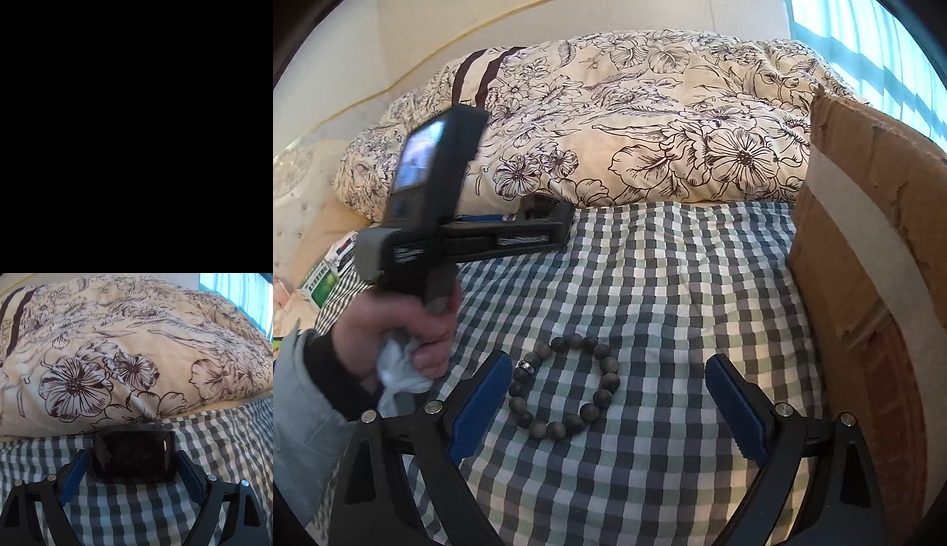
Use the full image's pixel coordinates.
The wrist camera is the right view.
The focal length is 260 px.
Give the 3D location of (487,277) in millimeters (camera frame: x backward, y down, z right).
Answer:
(-254, -5, -129)

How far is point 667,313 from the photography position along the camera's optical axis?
18.7 centimetres

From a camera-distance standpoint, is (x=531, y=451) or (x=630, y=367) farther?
(x=630, y=367)

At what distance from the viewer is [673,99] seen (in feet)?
1.06

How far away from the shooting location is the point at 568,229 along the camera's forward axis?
265 mm

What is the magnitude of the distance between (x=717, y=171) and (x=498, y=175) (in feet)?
0.88

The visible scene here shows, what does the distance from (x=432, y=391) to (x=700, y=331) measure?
214mm

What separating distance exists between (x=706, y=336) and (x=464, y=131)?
0.20 meters

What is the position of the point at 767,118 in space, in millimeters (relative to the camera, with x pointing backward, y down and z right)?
(-245, -218, 208)

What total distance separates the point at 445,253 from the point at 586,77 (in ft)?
1.75

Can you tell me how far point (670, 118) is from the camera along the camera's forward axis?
0.26 metres

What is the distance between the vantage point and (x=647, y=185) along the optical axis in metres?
0.27

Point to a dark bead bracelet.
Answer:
[610,380]

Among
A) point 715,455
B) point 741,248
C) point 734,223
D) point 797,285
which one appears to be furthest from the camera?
point 734,223

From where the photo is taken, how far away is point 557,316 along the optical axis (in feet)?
0.67

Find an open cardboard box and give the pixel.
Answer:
(864,235)

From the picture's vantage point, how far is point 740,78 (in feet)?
1.02

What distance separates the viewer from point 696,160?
25.0 cm

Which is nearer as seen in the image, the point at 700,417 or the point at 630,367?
the point at 700,417
